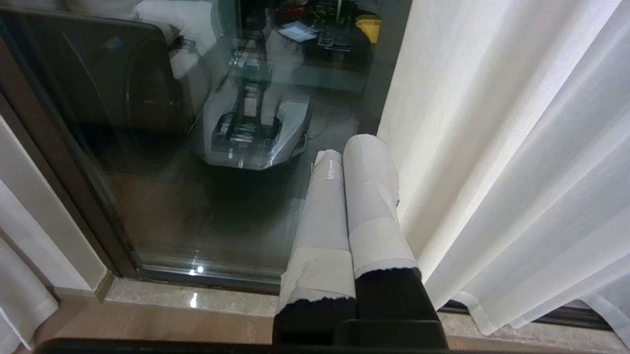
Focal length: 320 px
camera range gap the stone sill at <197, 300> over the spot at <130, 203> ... 22.9 centimetres
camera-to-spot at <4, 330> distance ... 93.4 centimetres
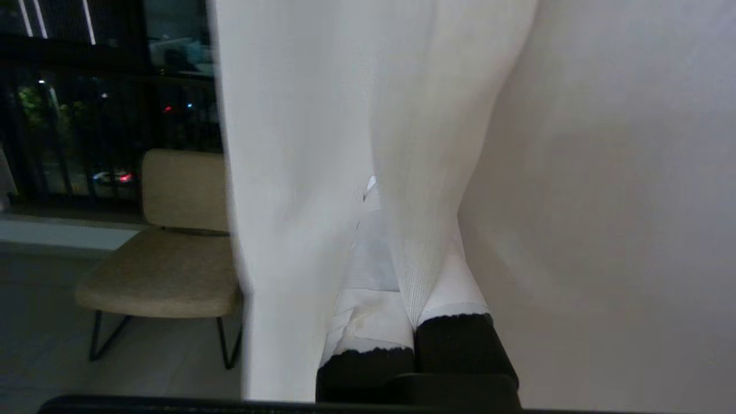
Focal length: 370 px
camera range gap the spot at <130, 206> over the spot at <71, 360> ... 50.8 centimetres
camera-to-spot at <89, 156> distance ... 194.7 centimetres
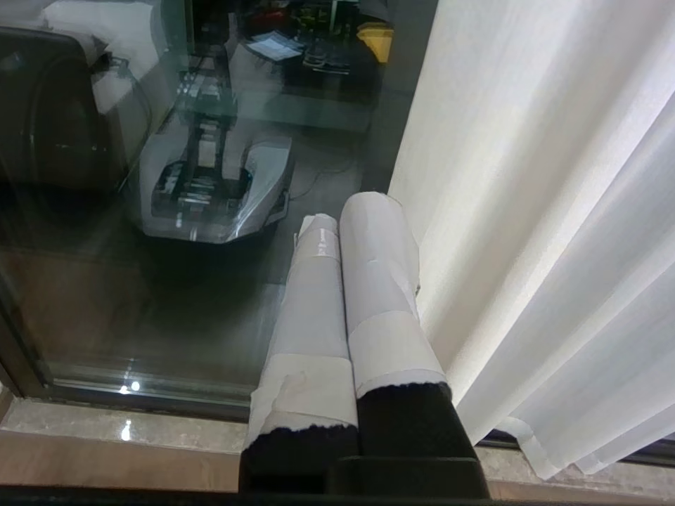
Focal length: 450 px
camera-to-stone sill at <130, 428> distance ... 111.9 centimetres
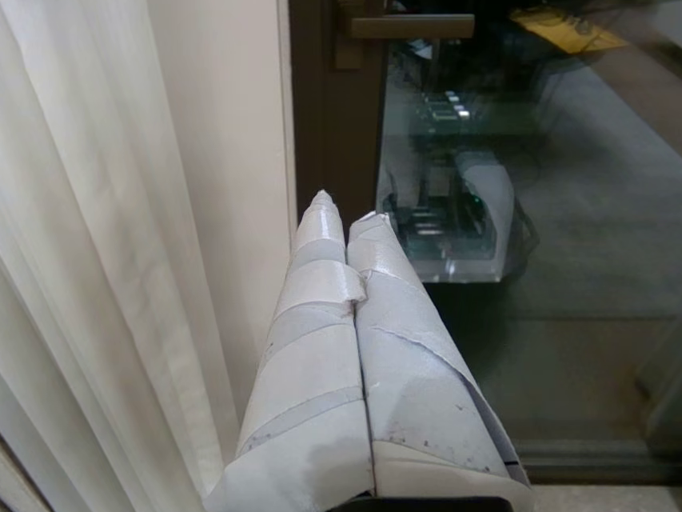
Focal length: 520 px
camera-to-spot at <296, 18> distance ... 52.6 centimetres
